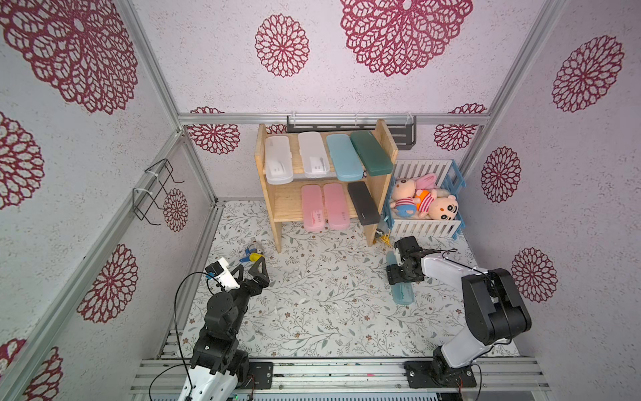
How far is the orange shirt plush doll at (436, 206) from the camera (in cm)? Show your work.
True span: about 12.6 cm
Edge pixels: (436, 191), (436, 220)
Apparent span = 220 - 191 = 29 px
Focal length: about 250 px
Distance from the camera = focal length * true span / apparent span = 250 * 12.6 / 29 = 108.6 cm
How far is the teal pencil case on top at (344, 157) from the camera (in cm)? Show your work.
True span: about 8.0 cm
Edge pixels: (332, 160), (357, 154)
Apparent span = sqrt((357 - 332)^2 + (160 - 154)^2) = 26 px
Distance from the camera = focal length * true span / apparent span = 250 * 8.0 / 26 = 76.9 cm
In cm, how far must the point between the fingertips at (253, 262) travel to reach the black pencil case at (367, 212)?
42.6
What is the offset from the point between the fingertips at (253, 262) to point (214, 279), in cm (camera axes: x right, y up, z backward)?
-6.4, -2.2, 12.8
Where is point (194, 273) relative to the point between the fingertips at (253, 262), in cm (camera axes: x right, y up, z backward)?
-8.0, 0.8, 19.5
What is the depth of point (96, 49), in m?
0.625
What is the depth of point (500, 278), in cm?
49.3
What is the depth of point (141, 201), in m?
0.735
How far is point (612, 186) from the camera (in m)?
0.579
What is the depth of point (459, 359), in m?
0.604
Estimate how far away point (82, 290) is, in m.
0.556
